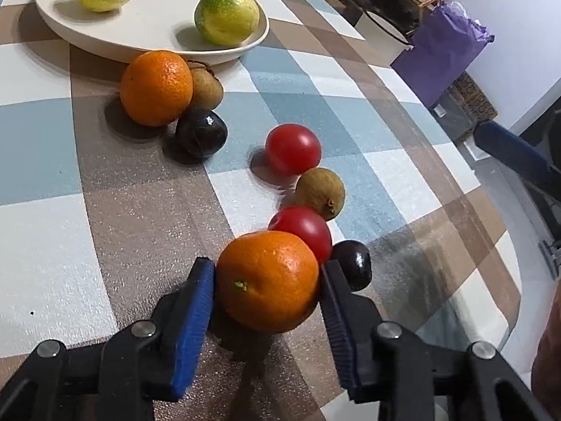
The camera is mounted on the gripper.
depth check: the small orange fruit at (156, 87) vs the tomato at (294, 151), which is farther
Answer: The tomato is farther.
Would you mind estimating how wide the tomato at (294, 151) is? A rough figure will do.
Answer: 4 cm
